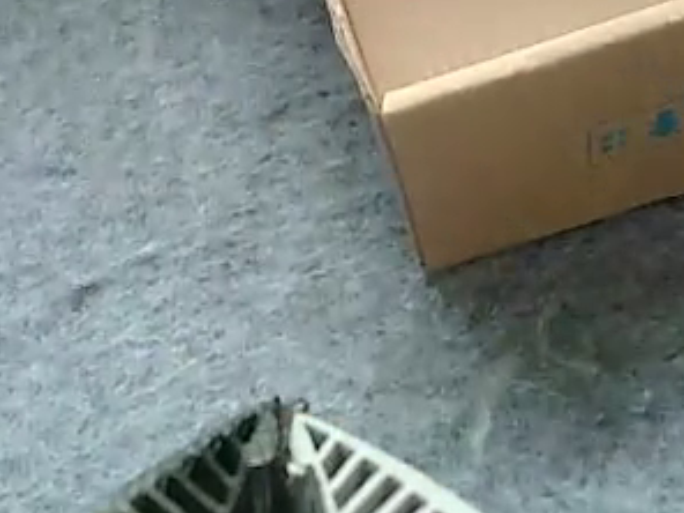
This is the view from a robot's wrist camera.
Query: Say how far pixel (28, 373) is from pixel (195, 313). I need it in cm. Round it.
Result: 4 centimeters
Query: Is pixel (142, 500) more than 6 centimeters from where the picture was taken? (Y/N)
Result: Y
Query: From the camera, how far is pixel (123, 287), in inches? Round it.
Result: 9 inches
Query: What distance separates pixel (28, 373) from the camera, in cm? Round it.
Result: 21 centimeters
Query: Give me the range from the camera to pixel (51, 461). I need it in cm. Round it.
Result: 20 centimeters
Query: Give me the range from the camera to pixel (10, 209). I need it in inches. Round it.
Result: 9 inches
